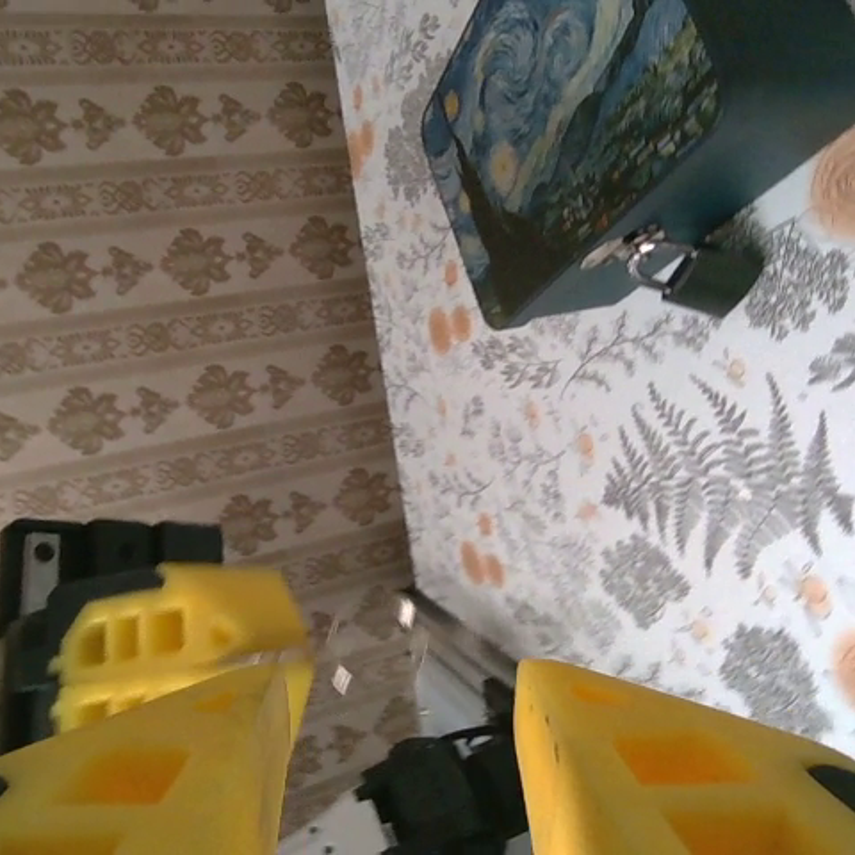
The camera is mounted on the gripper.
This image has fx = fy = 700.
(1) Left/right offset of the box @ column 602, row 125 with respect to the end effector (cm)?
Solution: 7.6 cm to the right
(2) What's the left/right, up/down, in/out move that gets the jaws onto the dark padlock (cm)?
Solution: 12.8 cm to the right, 0.9 cm up and 21.4 cm forward
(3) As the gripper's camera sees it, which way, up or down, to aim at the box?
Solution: up
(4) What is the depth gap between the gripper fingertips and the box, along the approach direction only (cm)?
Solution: 20.4 cm
